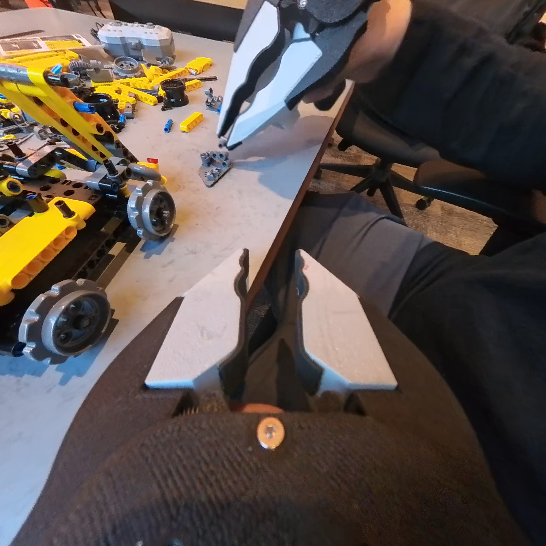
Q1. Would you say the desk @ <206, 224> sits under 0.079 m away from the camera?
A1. no

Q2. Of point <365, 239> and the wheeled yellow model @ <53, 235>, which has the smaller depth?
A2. the wheeled yellow model @ <53, 235>

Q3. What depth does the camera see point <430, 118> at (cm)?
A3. 24.9 cm

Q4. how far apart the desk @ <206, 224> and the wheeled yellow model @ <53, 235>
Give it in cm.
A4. 9.0 cm

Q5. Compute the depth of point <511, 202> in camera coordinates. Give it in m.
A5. 0.284 m

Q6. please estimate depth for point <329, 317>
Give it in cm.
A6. 8.4 cm

